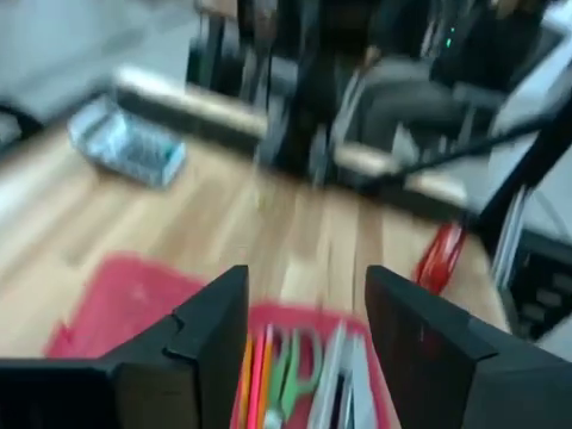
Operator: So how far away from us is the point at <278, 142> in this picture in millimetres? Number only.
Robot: 694
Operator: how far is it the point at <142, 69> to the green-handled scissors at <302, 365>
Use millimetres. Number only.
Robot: 3036
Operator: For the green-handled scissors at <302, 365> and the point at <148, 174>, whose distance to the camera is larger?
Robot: point at <148, 174>
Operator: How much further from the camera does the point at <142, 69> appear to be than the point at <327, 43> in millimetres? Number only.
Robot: 2595
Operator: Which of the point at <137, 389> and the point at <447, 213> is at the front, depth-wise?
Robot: point at <137, 389>
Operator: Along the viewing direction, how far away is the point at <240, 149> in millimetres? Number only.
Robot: 696
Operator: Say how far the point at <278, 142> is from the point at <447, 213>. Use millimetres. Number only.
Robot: 337
